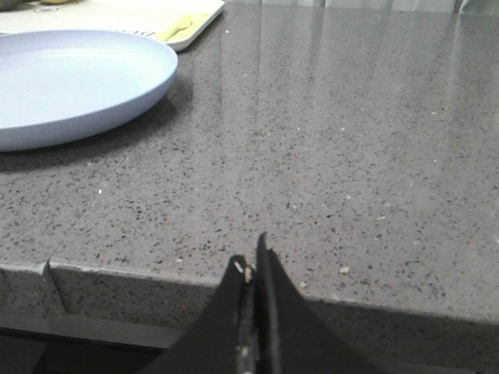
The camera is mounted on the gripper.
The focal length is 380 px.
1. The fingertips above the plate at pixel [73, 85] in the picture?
No.
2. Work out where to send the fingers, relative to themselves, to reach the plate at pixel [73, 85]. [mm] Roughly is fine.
164 mm left / 26 mm up / 263 mm forward.
